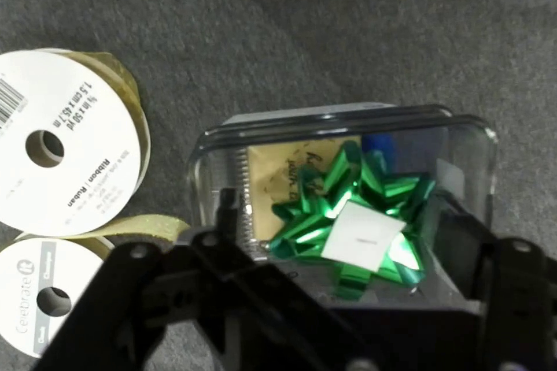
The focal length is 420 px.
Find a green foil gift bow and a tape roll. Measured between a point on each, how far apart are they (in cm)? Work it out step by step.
Green foil gift bow: pixel (392, 199), depth ≈ 16.0 cm
Tape roll: pixel (37, 97), depth ≈ 20.9 cm
Offset in the image plane ≈ 16.6 cm
Depth offset = 20.9 − 16.0 = 4.9 cm
Total distance = √(offset in the image plane² + depth offset²) = √(16.6² + 4.9²) = 17.3 cm
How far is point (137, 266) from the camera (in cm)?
10.6
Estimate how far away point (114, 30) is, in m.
0.222
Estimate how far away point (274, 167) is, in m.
0.184
